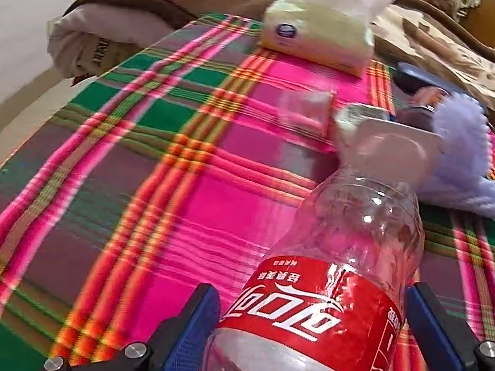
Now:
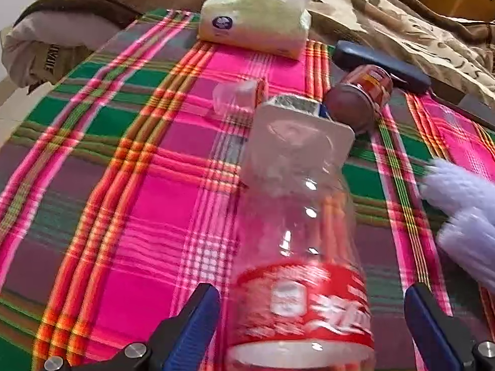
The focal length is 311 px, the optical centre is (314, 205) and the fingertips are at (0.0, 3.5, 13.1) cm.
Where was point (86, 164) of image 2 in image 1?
[134, 156]
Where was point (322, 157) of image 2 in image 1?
[405, 173]
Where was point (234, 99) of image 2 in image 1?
[300, 109]
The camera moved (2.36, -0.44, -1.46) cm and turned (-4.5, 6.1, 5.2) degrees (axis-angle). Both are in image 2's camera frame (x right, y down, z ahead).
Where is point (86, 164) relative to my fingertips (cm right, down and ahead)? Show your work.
Match in image 1: (134, 156)
Lens distortion: too large to triangulate
Depth by eye: about 16.8 cm
Right of the camera: about -15.5 cm
Down from the camera: about -2.8 cm
From the fingertips = (right, down, depth) - fingertips = (-15.5, -2.8, 16.8) - (0.0, 3.5, 13.1) = (-15.5, -6.3, 3.7) cm
Between the fingers? no
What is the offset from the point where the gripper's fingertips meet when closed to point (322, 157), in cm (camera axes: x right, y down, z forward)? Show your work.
Match in image 1: (405, 173)
Lens distortion: small
With the camera's turn undone = (405, 173) rotated by (4.5, -6.1, -5.2) degrees = (367, 143)
Shift in x = 367 - 322 = 45 px
Pixels from centre = 367 - 314 = 53 px
Depth = (focal length * move right - pixels from centre * move ahead) / shift = (311 * 2.36 - 53 * (-1.46)) / 45 = (733.96 - (-77.38)) / 45 = 811.34 / 45 = 18.0 cm
Right of the camera = (x - centre x) * depth / focal length = (322 - 314) * 18.0 / 311 = 0.5 cm
Down from the camera = (y - centre y) * depth / focal length = (157 - 205) * 18.0 / 311 = -2.8 cm
From the fingertips = (right, down, depth) - fingertips = (0.5, -2.8, 18.0) - (0.0, 3.5, 13.1) = (0.5, -6.3, 4.9) cm
Between the fingers? no
